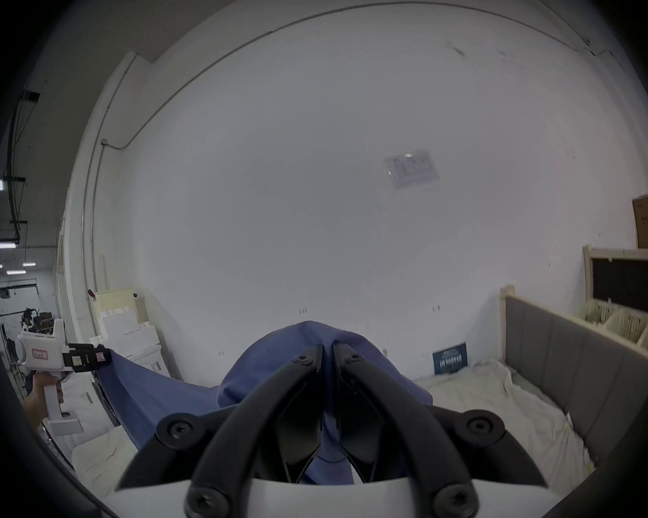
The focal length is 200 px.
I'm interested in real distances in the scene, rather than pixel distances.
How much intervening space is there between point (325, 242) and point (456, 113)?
0.99 meters

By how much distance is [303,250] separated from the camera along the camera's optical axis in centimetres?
96.5

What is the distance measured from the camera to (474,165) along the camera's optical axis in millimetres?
743

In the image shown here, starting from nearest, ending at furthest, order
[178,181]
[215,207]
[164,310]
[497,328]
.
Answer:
[497,328] → [215,207] → [178,181] → [164,310]

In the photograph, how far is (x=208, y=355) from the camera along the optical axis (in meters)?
1.17

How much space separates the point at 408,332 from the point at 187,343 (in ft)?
4.85

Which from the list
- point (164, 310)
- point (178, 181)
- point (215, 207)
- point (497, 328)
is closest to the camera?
point (497, 328)

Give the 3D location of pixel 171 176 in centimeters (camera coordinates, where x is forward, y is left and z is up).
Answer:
(120.2, 116.8, 61.9)

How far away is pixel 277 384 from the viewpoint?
68 mm

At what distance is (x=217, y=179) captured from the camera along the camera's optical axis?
1.08 metres

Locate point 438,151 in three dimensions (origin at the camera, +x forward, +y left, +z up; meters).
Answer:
(0.787, -0.540, 0.513)

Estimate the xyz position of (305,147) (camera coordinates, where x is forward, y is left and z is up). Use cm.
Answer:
(94.1, 9.9, 56.7)

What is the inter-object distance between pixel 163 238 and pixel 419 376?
188.3 cm

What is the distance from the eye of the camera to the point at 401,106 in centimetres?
81.0

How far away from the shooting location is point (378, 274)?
88.5 cm

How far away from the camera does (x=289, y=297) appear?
0.99 m

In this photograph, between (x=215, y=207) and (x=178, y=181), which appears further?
(x=178, y=181)

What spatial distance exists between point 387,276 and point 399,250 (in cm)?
12.8

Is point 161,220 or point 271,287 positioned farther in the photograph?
point 161,220

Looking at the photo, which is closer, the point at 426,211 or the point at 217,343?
the point at 426,211

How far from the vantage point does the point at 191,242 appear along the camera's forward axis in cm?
115.4

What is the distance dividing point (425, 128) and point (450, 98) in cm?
29.1

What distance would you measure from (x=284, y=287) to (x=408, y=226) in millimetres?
654
